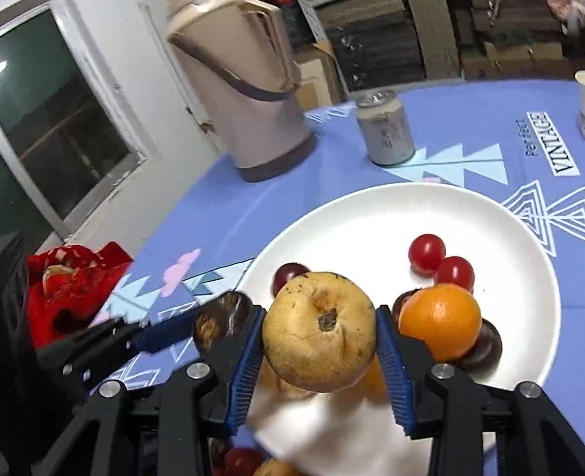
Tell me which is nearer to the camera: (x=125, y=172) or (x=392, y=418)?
(x=392, y=418)

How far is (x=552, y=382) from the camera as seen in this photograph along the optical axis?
0.124 m

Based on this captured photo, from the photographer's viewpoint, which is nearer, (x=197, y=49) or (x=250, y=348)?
(x=250, y=348)

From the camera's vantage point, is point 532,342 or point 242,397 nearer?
point 242,397

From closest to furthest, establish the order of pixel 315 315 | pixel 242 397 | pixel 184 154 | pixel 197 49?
pixel 242 397 < pixel 315 315 < pixel 197 49 < pixel 184 154

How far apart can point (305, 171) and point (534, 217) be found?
33.4cm

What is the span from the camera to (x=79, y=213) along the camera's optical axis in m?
1.135

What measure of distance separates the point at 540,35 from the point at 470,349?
132.6 cm

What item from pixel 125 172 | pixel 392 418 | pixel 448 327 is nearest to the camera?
pixel 448 327

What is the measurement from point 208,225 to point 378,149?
0.938 ft

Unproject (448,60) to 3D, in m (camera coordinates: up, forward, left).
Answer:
(0.774, 1.015, -0.659)

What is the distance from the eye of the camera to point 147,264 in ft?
1.538

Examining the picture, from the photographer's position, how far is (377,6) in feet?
3.182

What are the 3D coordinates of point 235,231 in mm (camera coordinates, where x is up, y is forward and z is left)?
(9, 425, 81)

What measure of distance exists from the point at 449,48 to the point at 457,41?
9.6cm

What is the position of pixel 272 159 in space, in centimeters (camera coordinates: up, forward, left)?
(13.0, 49.1, 3.4)

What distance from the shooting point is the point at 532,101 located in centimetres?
34.4

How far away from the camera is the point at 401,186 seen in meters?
0.279

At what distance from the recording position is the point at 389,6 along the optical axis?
947 millimetres

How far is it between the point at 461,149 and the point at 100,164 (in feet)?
4.956

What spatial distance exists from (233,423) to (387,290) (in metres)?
0.199

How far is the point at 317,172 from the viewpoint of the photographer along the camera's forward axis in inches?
17.67

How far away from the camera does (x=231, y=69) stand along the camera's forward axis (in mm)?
386
